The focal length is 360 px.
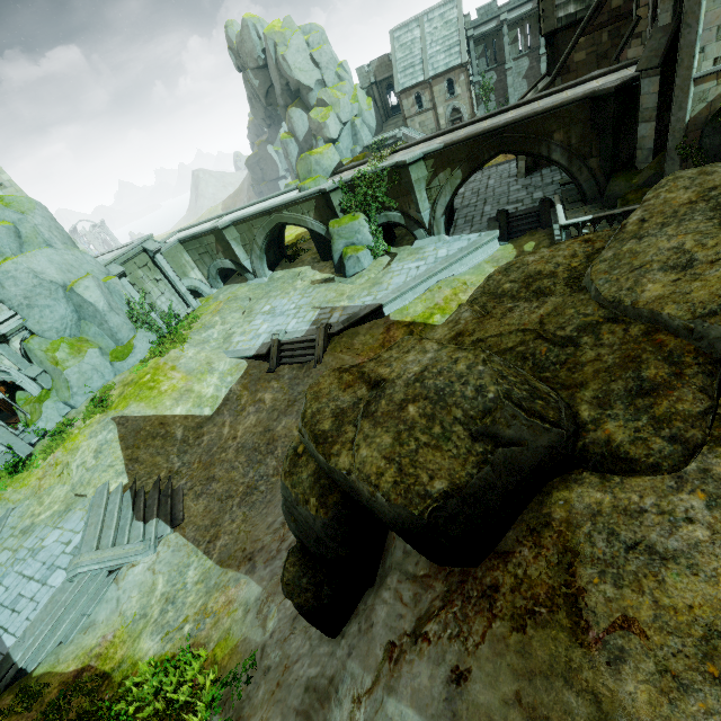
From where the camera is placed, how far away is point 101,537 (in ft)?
43.8

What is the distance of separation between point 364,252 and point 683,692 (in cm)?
2203

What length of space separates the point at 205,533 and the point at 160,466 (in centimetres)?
488

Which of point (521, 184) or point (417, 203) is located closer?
point (417, 203)

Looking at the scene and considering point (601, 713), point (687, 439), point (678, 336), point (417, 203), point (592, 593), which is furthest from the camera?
point (417, 203)

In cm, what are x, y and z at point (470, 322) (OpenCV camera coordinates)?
(164, -56, 537)

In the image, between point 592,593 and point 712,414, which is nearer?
point 592,593

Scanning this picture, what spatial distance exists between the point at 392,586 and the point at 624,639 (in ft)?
7.57

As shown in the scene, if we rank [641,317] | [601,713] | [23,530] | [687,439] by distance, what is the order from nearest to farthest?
1. [601,713]
2. [687,439]
3. [641,317]
4. [23,530]

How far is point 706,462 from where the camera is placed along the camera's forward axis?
2.91m

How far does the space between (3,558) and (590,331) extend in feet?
70.3

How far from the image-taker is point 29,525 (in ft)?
50.6

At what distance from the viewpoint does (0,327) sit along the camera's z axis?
1880 centimetres

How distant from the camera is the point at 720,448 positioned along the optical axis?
2938mm

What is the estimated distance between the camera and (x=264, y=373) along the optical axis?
19.4m

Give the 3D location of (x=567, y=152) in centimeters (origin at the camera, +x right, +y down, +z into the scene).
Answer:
(1008, -1013, 1758)

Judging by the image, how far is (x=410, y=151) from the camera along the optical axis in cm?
2172

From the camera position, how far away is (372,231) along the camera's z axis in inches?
888

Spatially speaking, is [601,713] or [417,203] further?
[417,203]

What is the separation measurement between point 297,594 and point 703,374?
5.38m

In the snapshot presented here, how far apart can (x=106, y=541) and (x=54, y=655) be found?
325 centimetres

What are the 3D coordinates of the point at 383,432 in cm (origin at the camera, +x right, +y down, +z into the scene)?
(24, 73, 368)

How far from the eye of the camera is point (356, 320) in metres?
18.6
